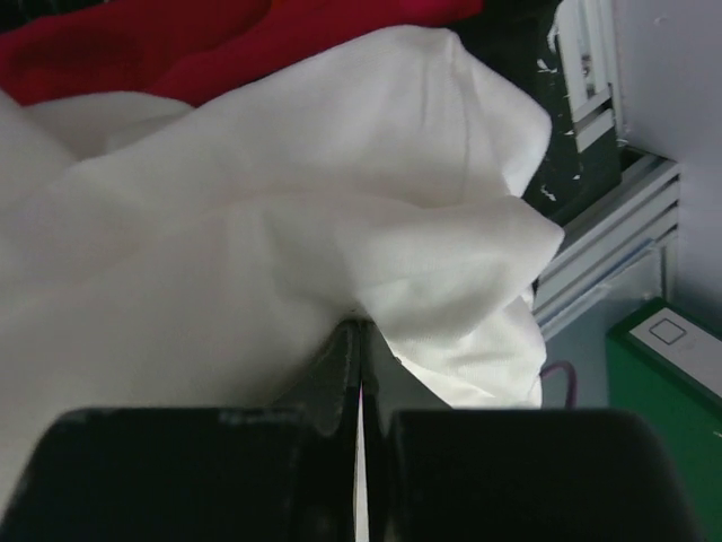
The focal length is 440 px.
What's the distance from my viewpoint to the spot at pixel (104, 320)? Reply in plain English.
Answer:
The spot at pixel (104, 320) sits about 5.0 inches away.
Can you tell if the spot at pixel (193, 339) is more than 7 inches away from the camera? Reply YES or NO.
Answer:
NO
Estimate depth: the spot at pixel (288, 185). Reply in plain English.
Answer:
Its depth is about 5.4 inches.
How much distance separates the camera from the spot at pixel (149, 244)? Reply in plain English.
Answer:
5.2 inches.
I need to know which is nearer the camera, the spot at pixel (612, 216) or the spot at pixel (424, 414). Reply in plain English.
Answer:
That would be the spot at pixel (424, 414).
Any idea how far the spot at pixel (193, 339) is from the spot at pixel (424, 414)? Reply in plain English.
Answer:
~4.3 inches
